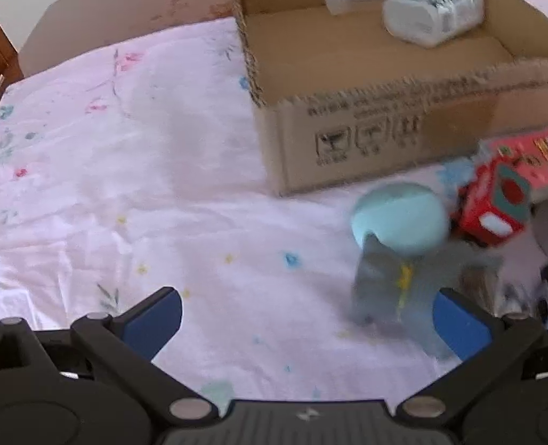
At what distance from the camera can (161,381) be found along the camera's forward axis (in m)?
0.070

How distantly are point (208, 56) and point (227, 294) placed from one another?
0.245 meters

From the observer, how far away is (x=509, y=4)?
275 millimetres

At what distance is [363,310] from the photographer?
7.36 inches

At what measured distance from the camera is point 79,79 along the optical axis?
367 millimetres

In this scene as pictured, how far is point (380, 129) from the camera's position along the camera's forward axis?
22.0 centimetres

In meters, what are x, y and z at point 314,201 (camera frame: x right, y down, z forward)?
(0.025, -0.013, 0.251)

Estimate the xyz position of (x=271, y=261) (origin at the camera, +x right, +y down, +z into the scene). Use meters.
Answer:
(-0.002, 0.023, 0.233)

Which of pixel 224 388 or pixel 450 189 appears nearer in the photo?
pixel 224 388

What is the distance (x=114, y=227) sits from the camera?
254mm

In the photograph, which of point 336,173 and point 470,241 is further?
point 336,173

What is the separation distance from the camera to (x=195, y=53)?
1.192 ft

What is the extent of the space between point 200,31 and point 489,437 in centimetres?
42.8

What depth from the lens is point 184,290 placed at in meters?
0.226

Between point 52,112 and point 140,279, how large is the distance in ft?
0.754

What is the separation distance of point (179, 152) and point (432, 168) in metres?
0.183

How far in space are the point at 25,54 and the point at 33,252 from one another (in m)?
0.376

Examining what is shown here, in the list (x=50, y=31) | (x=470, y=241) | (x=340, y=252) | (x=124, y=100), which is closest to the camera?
(x=470, y=241)

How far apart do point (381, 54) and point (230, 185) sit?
0.178 metres

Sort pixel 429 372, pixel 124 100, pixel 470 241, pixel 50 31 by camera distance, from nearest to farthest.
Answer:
pixel 429 372, pixel 470 241, pixel 124 100, pixel 50 31

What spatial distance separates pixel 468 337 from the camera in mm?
105

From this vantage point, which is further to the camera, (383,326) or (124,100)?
(124,100)

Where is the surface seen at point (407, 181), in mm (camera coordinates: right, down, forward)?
(81, -25, 233)
